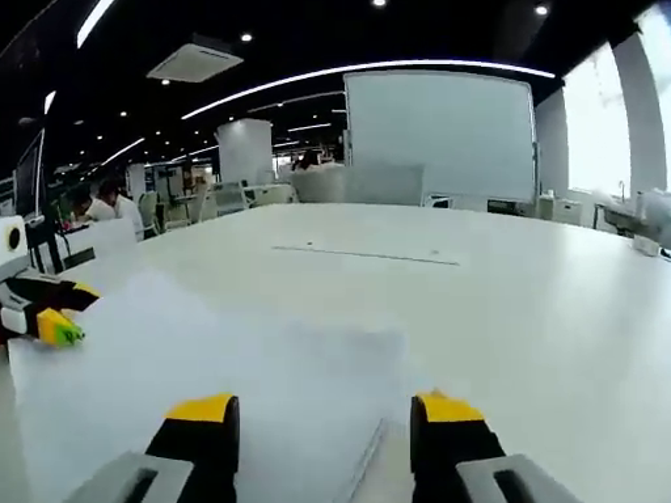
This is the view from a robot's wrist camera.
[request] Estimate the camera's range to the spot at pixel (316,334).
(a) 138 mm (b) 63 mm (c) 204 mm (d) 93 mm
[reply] (c) 204 mm
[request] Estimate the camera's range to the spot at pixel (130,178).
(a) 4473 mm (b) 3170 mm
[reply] (a) 4473 mm
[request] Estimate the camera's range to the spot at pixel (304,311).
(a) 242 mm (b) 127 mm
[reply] (a) 242 mm
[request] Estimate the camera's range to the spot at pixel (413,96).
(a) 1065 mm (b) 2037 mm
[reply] (a) 1065 mm
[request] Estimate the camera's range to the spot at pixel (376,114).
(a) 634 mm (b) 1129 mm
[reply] (b) 1129 mm
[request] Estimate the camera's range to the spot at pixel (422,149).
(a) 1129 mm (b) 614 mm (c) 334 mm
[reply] (a) 1129 mm
